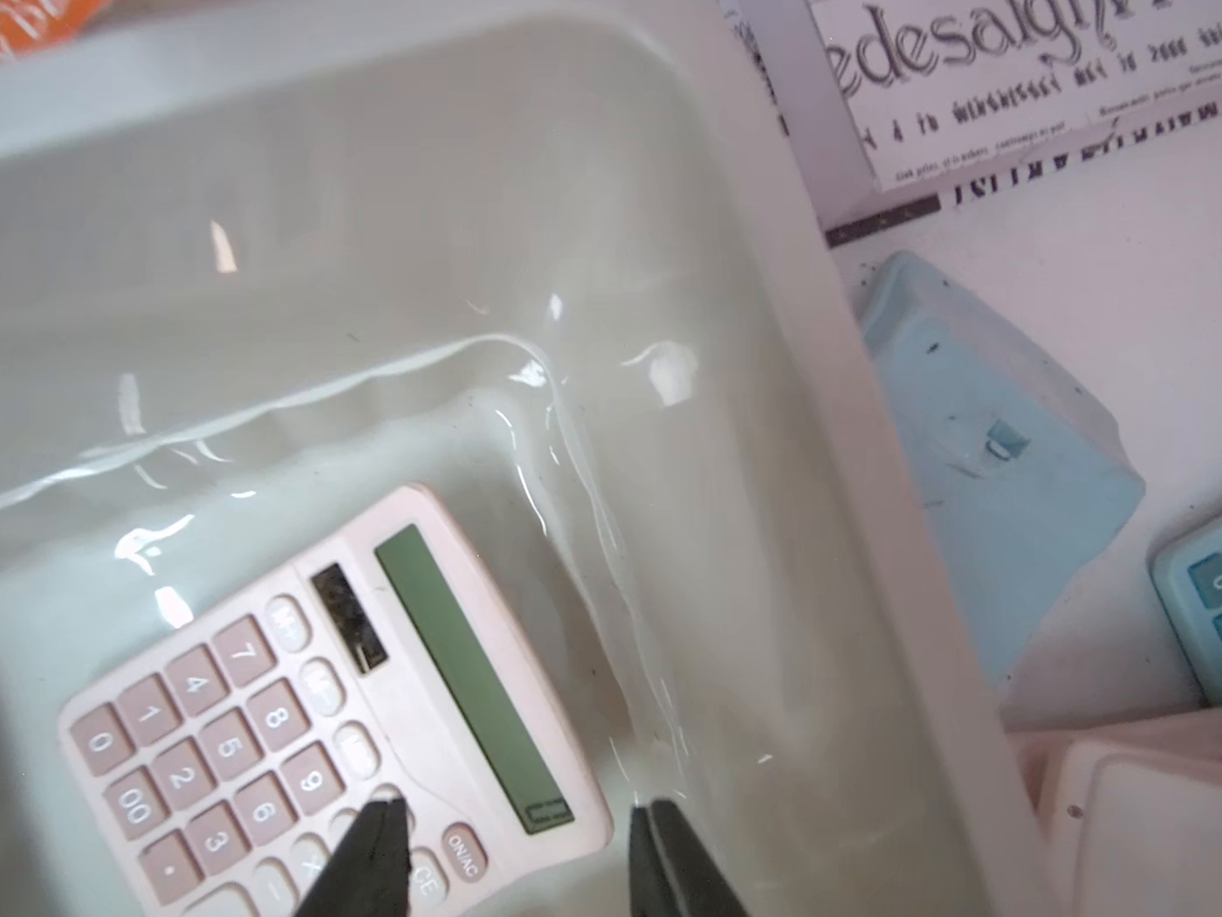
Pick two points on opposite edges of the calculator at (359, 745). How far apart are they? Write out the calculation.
True span: about 14.1 cm
Endpoints: (124, 876), (532, 650)
Apparent span = sqrt((532 - 124)^2 + (876 - 650)^2) = 466 px
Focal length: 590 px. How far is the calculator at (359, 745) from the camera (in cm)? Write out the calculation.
Distance = focal length * true span / apparent span = 590 * 14.1 / 466 = 17.9 cm
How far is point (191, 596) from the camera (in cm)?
19.9
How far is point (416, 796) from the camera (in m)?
0.179
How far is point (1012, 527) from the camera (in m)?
0.221
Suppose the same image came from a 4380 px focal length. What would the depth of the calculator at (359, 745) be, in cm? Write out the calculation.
Distance = focal length * true span / apparent span = 4380 * 14.1 / 466 = 132.5 cm
